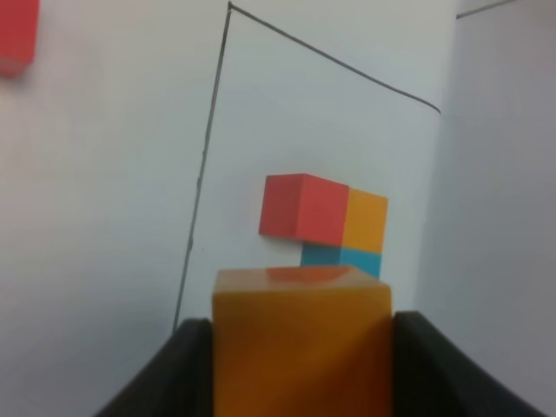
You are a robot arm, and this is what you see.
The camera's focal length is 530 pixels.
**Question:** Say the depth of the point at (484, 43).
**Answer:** approx. 0.469 metres

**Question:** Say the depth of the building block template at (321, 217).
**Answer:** approx. 0.332 metres

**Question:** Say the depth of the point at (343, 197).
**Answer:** approx. 0.343 metres

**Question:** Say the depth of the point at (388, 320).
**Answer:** approx. 0.123 metres

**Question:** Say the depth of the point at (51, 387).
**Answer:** approx. 0.088 metres

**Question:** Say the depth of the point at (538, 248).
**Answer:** approx. 0.406 metres

